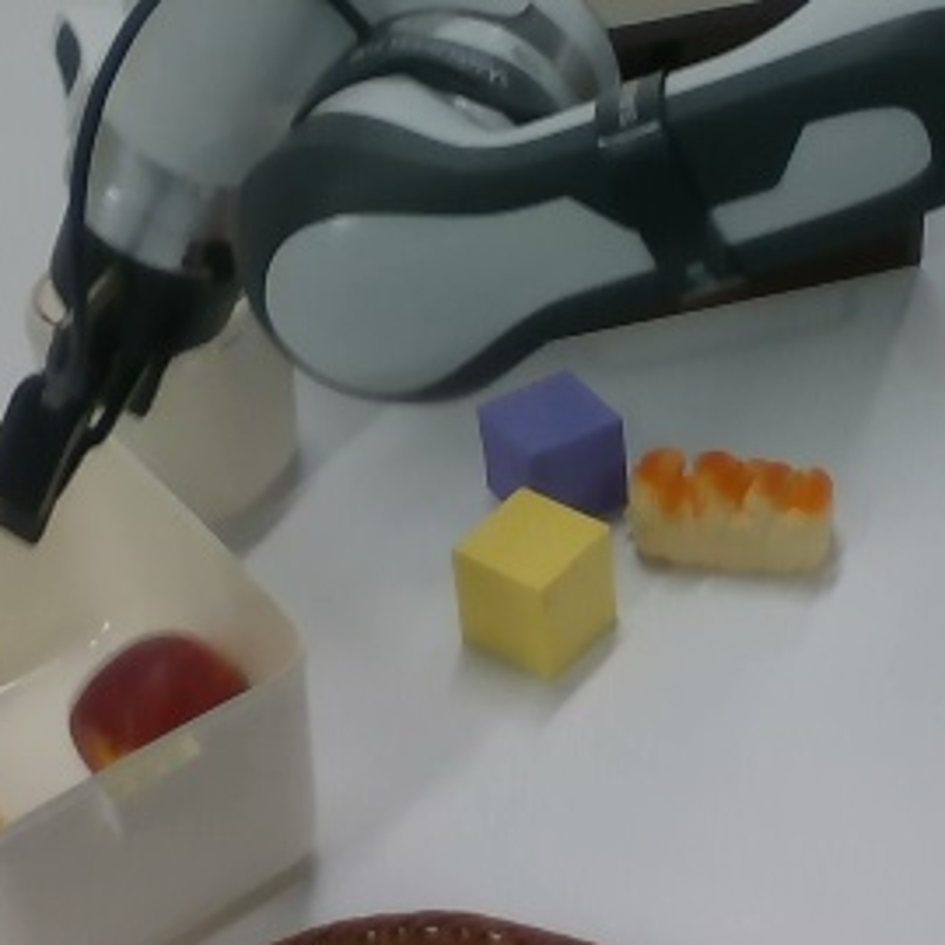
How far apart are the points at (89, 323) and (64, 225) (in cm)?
3.8
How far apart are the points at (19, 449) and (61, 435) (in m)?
0.022
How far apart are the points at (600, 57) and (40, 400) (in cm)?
25.2
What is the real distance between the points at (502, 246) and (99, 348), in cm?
24.6
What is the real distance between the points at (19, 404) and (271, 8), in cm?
20.5
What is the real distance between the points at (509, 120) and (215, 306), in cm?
19.2
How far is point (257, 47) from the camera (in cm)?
70.5
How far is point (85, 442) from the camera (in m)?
0.844
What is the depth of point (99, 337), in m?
0.812
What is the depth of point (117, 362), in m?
0.824
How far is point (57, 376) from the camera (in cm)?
81.6
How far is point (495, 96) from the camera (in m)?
0.673
